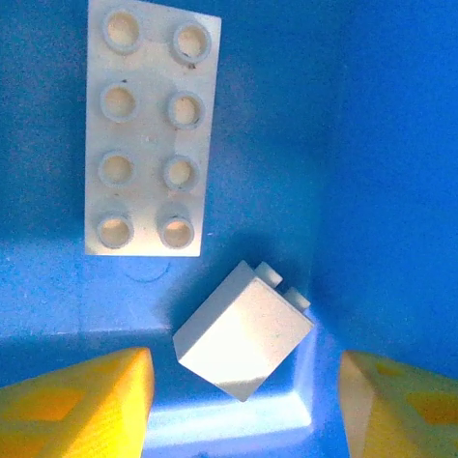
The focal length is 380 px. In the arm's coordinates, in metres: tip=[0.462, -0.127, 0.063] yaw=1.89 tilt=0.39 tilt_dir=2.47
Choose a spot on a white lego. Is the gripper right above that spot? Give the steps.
White lego: at (246, 328)
Going straight down, the gripper lands at: (212, 311)
Error right in the picture ~ 0.011 m
Error up in the picture ~ -0.007 m
Picture right, in the arm's axes = (cos(yaw), sin(yaw)) = (cos(1.89), sin(1.89)) = (-0.314, 0.949)
Picture up, in the arm's axes = (-sin(yaw), cos(yaw)) = (-0.949, -0.314)
Move = error right * picture right + error up * picture up = 0.011 * (-0.314, 0.949) + (-0.007) * (-0.949, -0.314) = (0.003, 0.013) m
New position = tip + move = (0.462, -0.127) + (0.003, 0.013) = (0.465, -0.114) m
Distance to move = sqrt(0.003**2 + 0.013**2) = 0.013 m
Lined up (within 0.02 m)? 0.013 < 0.02, so yes
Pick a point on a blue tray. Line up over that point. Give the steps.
Blue tray: at (380, 164)
Going straight down, the gripper lands at: (212, 311)
Error right in the picture ~ 0.046 m
Error up in the picture ~ 0.047 m
Picture right, in the arm's axes = (cos(yaw), sin(yaw)) = (cos(1.89), sin(1.89)) = (-0.314, 0.949)
Picture up, in the arm's axes = (-sin(yaw), cos(yaw)) = (-0.949, -0.314)
Move = error right * picture right + error up * picture up = 0.046 * (-0.314, 0.949) + 0.047 * (-0.949, -0.314) = (-0.059, 0.029) m
New position = tip + move = (0.462, -0.127) + (-0.059, 0.029) = (0.403, -0.098) m
Distance to move = sqrt((-0.059)**2 + 0.029**2) = 0.066 m
Already lined up (within 0.02 m)? 0.066 >= 0.02, so no
